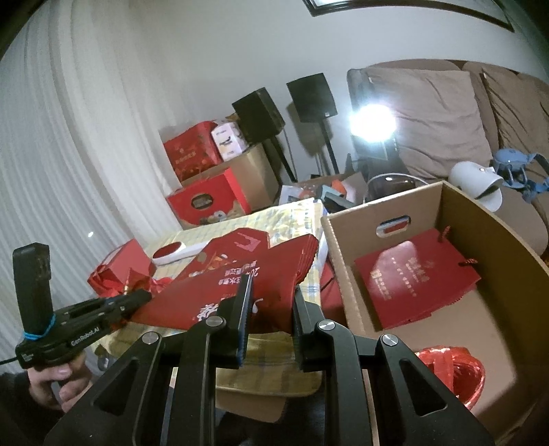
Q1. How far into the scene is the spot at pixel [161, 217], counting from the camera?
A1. approx. 78.4 centimetres

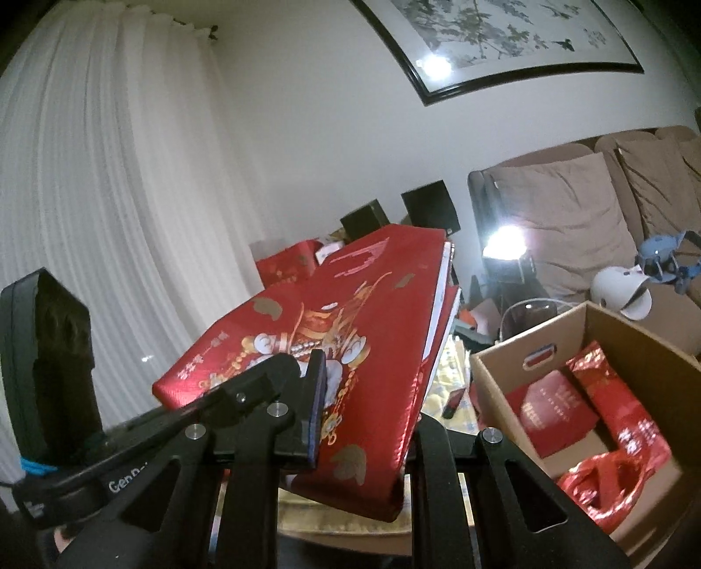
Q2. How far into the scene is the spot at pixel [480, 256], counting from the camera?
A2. approx. 114.0 centimetres

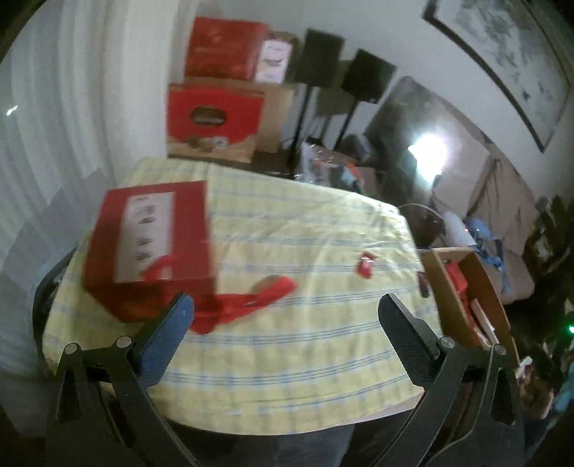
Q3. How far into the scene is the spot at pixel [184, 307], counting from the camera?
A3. approx. 9.2 centimetres

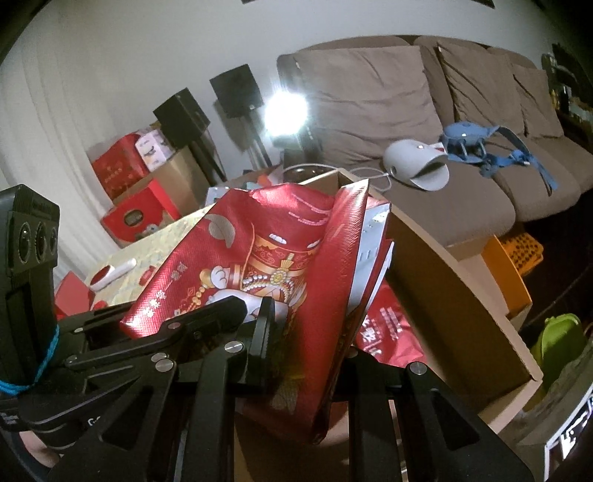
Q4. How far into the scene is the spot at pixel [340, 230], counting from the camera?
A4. approx. 11.2 centimetres

